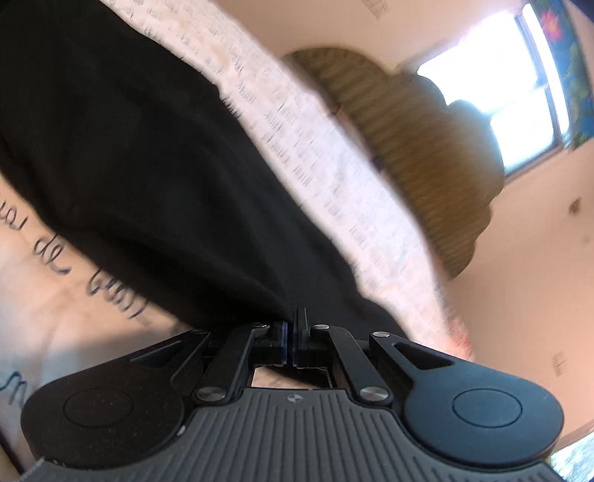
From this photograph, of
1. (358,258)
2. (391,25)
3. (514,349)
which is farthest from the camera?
(514,349)

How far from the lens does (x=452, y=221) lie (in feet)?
5.929

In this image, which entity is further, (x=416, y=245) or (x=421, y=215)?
(x=421, y=215)

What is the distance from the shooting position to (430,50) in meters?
1.062

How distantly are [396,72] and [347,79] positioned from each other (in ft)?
0.942

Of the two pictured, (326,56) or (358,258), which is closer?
(358,258)

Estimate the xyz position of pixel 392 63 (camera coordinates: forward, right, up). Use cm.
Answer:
(114.9, 53.5, 98.5)

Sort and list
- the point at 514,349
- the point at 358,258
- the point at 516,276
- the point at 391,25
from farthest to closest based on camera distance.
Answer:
1. the point at 516,276
2. the point at 514,349
3. the point at 391,25
4. the point at 358,258

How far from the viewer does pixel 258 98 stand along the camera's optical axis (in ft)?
1.115

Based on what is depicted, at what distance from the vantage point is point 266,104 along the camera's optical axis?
1.169ft

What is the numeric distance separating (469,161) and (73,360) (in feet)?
6.383

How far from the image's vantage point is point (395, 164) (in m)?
1.534

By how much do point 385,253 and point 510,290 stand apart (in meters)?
2.194

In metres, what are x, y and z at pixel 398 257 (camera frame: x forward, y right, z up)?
(0.559, 0.228, -0.018)

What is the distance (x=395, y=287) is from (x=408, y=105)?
1.270 meters

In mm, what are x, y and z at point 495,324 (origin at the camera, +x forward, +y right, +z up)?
(1767, 1682, -622)

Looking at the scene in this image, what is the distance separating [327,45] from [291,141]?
116.9 centimetres

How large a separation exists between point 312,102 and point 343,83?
32.75 inches

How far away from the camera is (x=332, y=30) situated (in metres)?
1.050

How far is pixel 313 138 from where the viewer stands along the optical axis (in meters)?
0.455

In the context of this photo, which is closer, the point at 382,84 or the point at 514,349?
the point at 382,84

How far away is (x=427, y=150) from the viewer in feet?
4.735

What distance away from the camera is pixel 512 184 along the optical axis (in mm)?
1552
